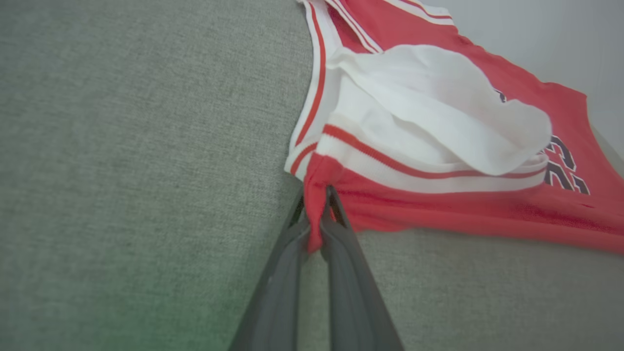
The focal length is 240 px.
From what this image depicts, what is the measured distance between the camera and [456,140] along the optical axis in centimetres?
12.3

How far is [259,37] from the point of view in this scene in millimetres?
145

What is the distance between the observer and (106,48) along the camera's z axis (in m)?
0.107

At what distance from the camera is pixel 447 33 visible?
0.851 ft

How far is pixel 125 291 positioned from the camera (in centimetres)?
8.2

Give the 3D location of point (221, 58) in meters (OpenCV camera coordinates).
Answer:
(-0.050, -0.070, 0.128)

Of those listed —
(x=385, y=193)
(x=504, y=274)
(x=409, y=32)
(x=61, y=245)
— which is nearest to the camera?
(x=61, y=245)

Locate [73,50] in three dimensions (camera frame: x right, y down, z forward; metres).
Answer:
(-0.109, -0.062, 0.102)

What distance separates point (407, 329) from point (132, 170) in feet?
0.469

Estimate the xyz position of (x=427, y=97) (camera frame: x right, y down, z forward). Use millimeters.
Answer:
(65, -49, 129)

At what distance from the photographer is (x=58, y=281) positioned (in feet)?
0.248

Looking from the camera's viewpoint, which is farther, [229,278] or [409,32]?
[409,32]

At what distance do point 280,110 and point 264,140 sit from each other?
21mm

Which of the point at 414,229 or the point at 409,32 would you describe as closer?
the point at 414,229

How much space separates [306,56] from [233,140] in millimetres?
82

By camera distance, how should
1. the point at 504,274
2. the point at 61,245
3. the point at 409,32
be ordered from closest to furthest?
1. the point at 61,245
2. the point at 504,274
3. the point at 409,32

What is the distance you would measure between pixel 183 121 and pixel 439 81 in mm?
138

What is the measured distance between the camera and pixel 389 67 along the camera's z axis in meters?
0.132

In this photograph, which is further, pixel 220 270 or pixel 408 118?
pixel 408 118

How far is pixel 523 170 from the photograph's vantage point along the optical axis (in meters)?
0.131

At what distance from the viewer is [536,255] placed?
161 millimetres

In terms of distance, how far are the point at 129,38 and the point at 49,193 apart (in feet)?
0.274

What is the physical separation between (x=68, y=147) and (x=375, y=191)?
0.131 m
